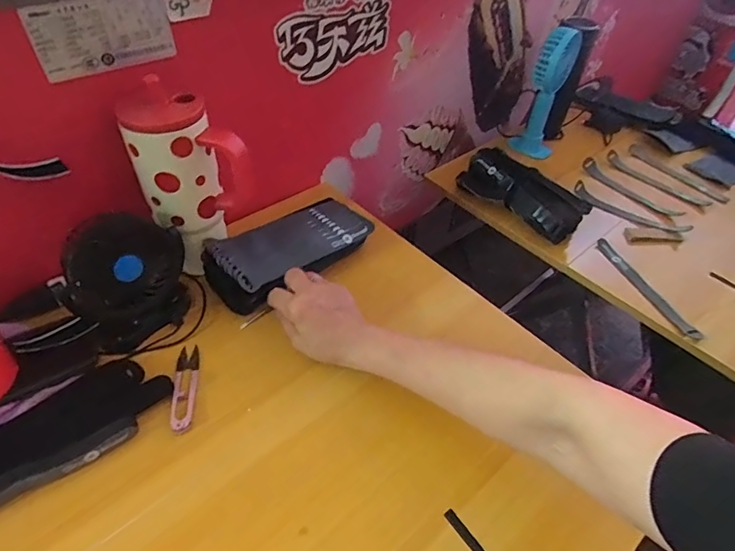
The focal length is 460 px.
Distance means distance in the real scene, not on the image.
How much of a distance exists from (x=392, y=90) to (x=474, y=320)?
40.1 centimetres

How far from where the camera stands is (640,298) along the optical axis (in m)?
0.666

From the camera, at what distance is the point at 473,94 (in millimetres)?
869

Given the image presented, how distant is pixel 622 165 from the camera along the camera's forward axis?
91.9 cm

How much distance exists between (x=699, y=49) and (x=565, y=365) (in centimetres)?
129.3

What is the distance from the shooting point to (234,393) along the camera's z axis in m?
0.487

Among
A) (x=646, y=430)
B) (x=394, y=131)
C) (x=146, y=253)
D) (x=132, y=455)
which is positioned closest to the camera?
(x=646, y=430)

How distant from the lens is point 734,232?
82.5 cm

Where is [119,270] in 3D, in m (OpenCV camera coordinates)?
(-0.250, -0.005, 0.466)

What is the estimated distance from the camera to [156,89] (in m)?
0.456

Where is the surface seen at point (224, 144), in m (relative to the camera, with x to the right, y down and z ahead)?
(-0.145, -0.133, 0.470)

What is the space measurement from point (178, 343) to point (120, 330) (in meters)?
0.063

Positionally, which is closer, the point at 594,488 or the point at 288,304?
the point at 594,488

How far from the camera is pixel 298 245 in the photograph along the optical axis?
585 millimetres

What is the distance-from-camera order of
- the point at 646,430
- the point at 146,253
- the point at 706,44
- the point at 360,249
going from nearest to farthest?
the point at 646,430 → the point at 146,253 → the point at 360,249 → the point at 706,44

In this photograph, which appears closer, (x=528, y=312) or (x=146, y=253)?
(x=146, y=253)

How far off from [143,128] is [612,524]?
0.556 m

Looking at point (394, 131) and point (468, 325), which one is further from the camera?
point (394, 131)

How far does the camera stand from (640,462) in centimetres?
31.5

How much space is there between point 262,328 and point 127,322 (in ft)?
0.483

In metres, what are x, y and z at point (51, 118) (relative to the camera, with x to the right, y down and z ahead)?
(-0.311, -0.154, 0.455)

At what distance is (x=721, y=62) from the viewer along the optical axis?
133.2 cm

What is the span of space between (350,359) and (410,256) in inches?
7.70
